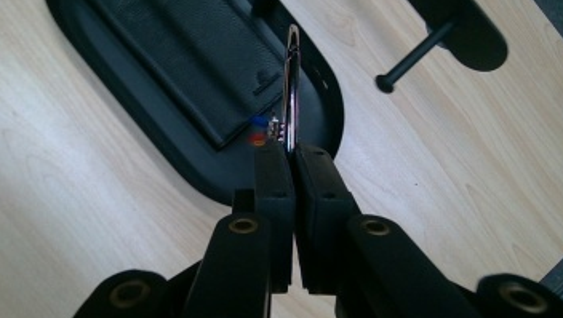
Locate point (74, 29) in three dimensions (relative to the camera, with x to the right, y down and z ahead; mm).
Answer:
(-176, -110, 284)

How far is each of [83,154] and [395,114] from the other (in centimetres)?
28.4

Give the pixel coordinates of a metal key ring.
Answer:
[291,80]

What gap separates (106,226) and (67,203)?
0.038m

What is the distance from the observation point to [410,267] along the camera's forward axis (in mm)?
62

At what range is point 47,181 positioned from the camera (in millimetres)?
283

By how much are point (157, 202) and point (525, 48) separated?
15.08 inches

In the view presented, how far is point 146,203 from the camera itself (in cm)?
29.7

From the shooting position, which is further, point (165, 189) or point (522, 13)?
point (522, 13)

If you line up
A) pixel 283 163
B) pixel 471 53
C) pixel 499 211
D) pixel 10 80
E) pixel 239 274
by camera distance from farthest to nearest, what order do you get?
1. pixel 499 211
2. pixel 10 80
3. pixel 471 53
4. pixel 283 163
5. pixel 239 274

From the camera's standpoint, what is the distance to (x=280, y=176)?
0.090 meters

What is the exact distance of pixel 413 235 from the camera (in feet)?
1.108

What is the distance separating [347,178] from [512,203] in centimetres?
17.0

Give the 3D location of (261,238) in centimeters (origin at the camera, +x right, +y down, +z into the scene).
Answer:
(-0.4, 1.6, 7.0)

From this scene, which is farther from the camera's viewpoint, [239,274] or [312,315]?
[312,315]

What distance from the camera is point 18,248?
279 mm

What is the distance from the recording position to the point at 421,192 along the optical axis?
1.113ft

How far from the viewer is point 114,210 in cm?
29.2
